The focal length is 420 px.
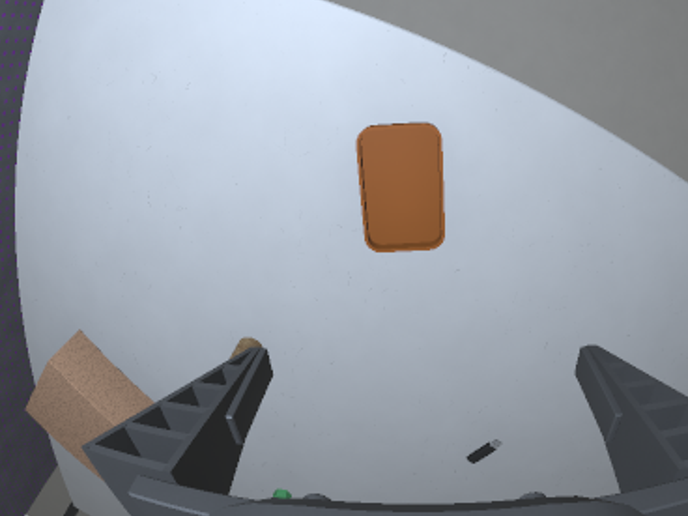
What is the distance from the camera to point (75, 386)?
0.473 meters

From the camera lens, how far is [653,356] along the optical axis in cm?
42.5

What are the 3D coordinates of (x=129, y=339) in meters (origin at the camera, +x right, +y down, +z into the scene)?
(-0.297, 0.110, 0.519)

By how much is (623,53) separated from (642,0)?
0.195 metres

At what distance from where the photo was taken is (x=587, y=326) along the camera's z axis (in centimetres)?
42.0

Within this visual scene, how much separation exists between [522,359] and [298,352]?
0.867 feet

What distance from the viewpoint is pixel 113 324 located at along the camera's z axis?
51.4cm

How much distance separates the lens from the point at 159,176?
419 millimetres

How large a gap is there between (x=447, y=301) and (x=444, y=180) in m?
0.131

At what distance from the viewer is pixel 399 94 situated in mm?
354

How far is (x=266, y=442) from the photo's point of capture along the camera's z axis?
1.837 feet

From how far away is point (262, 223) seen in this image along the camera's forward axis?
16.66 inches

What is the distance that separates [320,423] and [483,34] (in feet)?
3.427

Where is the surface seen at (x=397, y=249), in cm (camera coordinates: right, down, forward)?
(5.1, -0.8, 39.7)
